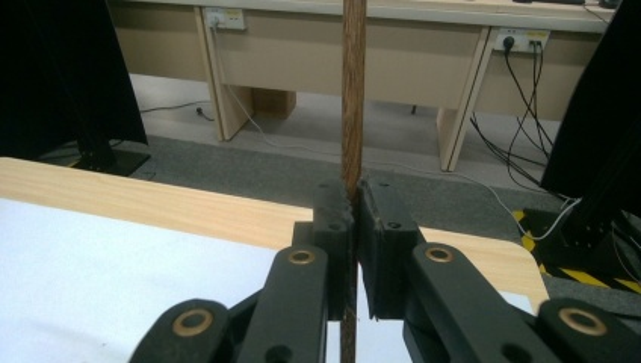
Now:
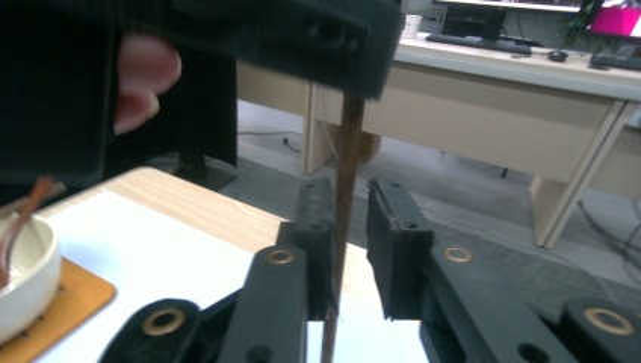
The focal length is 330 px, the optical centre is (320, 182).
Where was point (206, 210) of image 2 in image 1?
[66, 188]
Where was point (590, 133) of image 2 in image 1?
[468, 61]
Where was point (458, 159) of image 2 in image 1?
[372, 103]
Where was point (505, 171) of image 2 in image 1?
[414, 108]
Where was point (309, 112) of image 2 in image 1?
[212, 77]
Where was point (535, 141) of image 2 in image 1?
[425, 75]
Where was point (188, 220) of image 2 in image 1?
[44, 200]
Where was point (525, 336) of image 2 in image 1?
on the gripper
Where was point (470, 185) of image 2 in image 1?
[384, 126]
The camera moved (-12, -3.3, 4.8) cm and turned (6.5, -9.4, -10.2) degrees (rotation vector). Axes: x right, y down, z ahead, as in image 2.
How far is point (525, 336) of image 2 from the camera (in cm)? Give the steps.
Same point in image 1: it moves with the camera, so can't triangulate
Estimated depth ≈ 5.0 cm
